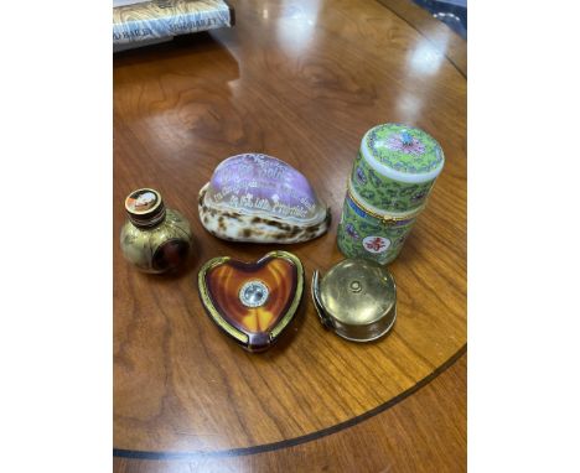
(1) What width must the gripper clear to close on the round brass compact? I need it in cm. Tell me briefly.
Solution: I'd estimate 4.9 cm.
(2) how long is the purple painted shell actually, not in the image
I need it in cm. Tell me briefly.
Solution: That's around 8.5 cm.
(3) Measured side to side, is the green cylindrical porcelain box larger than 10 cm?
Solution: no
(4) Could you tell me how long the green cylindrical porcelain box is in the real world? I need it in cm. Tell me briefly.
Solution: Somewhere around 8.1 cm.
